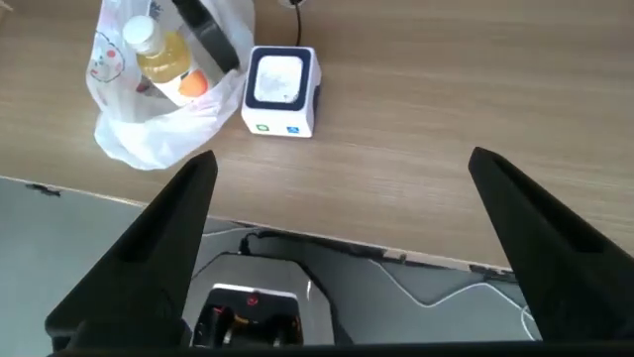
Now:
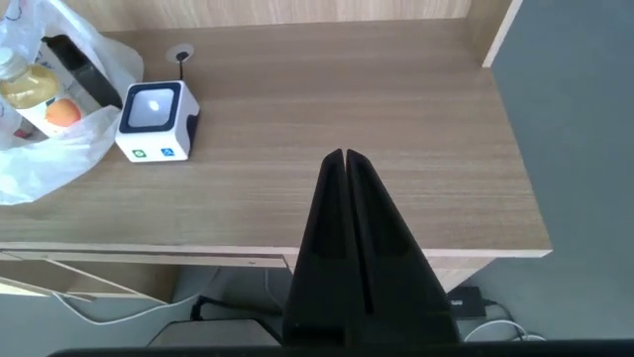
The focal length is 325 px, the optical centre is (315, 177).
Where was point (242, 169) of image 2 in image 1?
[369, 155]
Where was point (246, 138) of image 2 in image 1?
[373, 117]
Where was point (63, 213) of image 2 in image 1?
hidden
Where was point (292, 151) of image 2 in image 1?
[425, 139]
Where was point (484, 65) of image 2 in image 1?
out of view
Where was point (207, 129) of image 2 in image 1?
[328, 100]
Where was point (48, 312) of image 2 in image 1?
hidden
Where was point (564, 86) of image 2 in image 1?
out of view
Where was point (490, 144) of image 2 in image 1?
out of view
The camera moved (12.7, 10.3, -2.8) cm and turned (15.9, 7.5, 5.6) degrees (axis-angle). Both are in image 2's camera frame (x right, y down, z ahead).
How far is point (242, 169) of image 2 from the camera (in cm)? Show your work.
In image 1: (369, 155)
Lens distortion: small
With the camera's turn undone = (369, 155) rotated by (-15.9, -7.5, -5.6) degrees = (328, 243)
Parallax in x = 328 − 242 = 86 px
Pixels from centre = 328 − 315 = 13 px
Depth = (focal length × move right − pixels from centre × move ahead) / parallax = (325 × 12.7 − 13 × (-2.8)) / 86 = (4127.5 − (-36.4)) / 86 = 4163.9 / 86 = 48.4 cm
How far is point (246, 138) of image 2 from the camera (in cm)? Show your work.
In image 1: (373, 117)
Lens distortion: small
With the camera's turn undone = (373, 117) rotated by (-15.9, -7.5, -5.6) degrees = (328, 205)
Parallax in x = 328 − 246 = 82 px
Pixels from centre = 328 − 315 = 13 px
Depth = (focal length × move right − pixels from centre × move ahead) / parallax = (325 × 12.7 − 13 × (-2.8)) / 82 = (4127.5 − (-36.4)) / 82 = 4163.9 / 82 = 50.8 cm
